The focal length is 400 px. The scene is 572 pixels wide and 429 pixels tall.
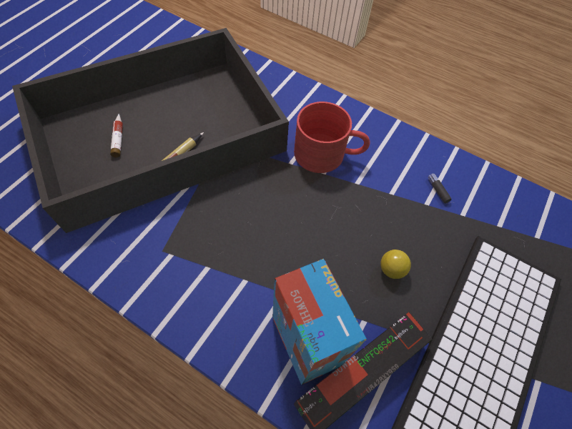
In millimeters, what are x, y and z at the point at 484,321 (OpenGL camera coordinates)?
(275, -148, -559)

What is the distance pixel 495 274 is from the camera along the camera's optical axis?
1.950ft

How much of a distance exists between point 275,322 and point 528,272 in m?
0.39

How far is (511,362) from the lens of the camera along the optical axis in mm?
533

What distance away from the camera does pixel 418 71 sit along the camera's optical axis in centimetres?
193.1

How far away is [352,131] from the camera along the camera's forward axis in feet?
2.14

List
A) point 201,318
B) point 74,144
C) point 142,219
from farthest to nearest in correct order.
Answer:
point 74,144
point 142,219
point 201,318

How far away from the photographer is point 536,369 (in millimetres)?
546

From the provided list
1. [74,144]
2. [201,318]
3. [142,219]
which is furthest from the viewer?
[74,144]

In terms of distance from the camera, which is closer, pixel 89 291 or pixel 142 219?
pixel 89 291

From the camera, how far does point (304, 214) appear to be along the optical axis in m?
0.65

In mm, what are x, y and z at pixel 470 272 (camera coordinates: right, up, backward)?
(273, -86, -594)

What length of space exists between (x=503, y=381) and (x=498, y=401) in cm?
2.6

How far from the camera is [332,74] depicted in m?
1.89

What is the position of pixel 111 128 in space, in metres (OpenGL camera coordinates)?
(-0.312, 0.154, -0.720)

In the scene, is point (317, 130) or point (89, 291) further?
point (317, 130)

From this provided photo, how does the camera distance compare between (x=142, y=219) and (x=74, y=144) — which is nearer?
(x=142, y=219)

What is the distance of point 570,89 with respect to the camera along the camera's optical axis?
191.5 cm

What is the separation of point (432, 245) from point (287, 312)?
1.018 feet

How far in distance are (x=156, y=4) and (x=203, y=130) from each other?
5.725 ft

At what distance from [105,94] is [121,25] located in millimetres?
223

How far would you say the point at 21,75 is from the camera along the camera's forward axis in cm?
78.0

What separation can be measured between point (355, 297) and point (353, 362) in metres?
0.10
